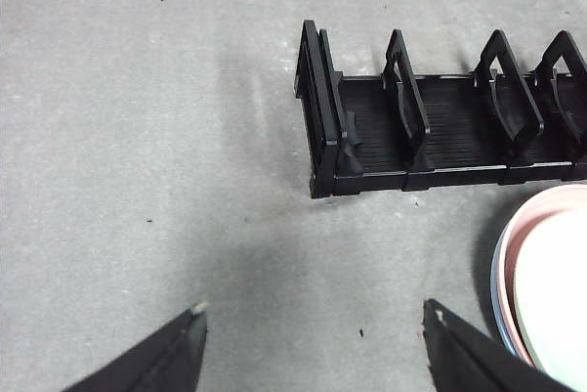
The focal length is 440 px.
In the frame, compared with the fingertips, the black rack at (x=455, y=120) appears higher.
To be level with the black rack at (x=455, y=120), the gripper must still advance 31.9 cm.
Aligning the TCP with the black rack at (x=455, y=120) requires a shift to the right.
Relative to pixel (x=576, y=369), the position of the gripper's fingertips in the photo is higher.
